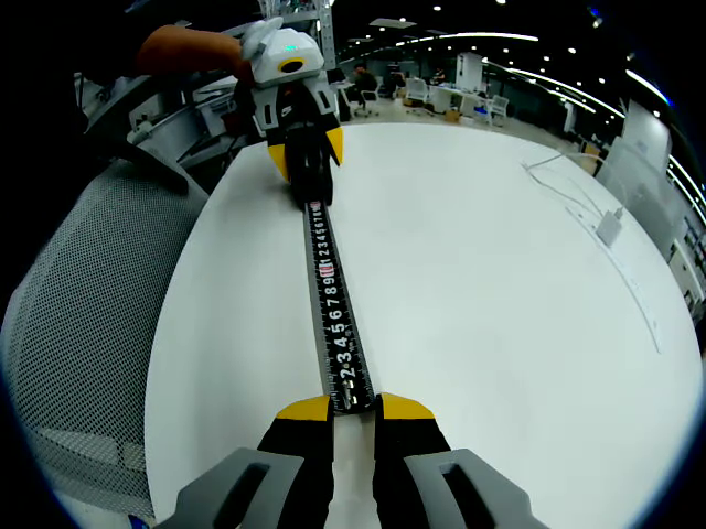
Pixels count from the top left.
[request] Find the distance between the surface at (286, 193) and the camera. (in mm) Tell me briefly.
[reply] I'd estimate 279 mm.
[request] The surface at (211, 224) or the surface at (398, 274), which one's closer? Tell me briefly.
[reply] Looks like the surface at (398, 274).
[request] What depth would a depth sensor at the camera report for the surface at (285, 159) (mm)? Tell me briefly.
[reply] Somewhere near 245 mm.
[request] What's the as-the-crow-flies distance from the surface at (286, 193) to the surface at (163, 250) (mm)? Tell me briefly.
[reply] I get 180 mm.
[request] From this vantage point, how far off is the surface at (289, 387) (mm)? Tell me briefly.
[reply] 131 mm or so.
[request] Q: distance between the surface at (398, 274) and the surface at (289, 387) (mm)? Tell me briefly.
[reply] About 117 mm.
[request] Need depth of the surface at (163, 250) from the camera. (in mm) Tell me briefly.
[reply] Approximately 221 mm.
